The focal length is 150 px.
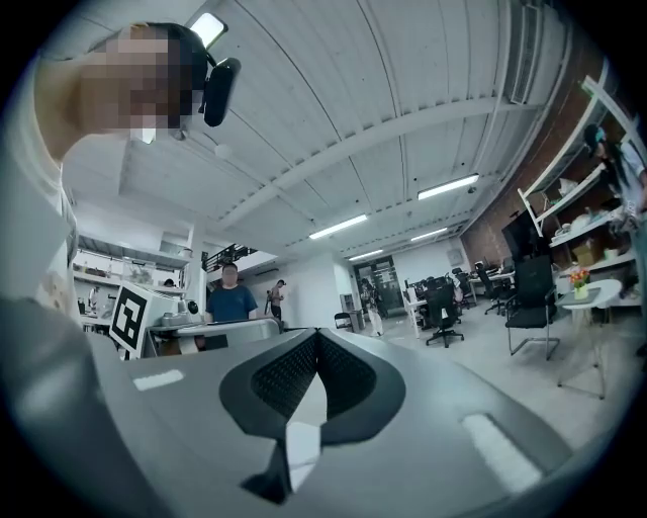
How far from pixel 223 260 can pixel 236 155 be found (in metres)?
6.406

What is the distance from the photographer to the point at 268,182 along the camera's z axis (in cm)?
196.8

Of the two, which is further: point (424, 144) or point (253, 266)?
point (253, 266)

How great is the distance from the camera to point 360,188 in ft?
8.362

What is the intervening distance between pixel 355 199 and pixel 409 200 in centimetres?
134.6

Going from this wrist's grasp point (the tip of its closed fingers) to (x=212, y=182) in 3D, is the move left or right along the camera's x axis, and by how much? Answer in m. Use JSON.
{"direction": "left", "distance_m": 1.563}

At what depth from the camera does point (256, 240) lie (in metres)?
3.618

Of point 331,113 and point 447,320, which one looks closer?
point 331,113

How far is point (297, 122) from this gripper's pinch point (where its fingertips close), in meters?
1.927

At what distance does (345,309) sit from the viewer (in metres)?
4.719

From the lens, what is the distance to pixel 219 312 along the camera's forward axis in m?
1.577

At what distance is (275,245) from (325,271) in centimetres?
183.6

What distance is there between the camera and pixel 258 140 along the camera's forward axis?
4.747ft

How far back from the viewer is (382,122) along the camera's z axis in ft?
4.615

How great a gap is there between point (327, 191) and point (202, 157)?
6.277 feet

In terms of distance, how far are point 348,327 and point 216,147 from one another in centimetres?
475.8

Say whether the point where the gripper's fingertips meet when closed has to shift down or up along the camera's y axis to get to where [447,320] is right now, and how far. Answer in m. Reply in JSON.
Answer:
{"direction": "down", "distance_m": 1.022}

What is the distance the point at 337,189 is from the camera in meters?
2.506

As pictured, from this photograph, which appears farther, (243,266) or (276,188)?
(243,266)

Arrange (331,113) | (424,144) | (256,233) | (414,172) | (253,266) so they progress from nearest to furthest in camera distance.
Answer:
(331,113) → (424,144) → (414,172) → (256,233) → (253,266)

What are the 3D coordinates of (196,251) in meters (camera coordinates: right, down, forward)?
(-2.086, -0.033, 2.154)

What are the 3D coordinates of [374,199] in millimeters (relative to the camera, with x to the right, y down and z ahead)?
(1081, -1087, 2919)

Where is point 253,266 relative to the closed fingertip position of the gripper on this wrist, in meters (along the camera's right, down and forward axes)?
(-2.425, 0.420, 5.100)

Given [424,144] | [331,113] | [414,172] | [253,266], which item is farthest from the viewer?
[253,266]

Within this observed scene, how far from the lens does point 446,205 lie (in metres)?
3.426

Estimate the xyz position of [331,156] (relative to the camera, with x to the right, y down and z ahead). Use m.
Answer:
(0.121, -1.182, 1.681)

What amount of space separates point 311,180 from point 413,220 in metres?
3.415
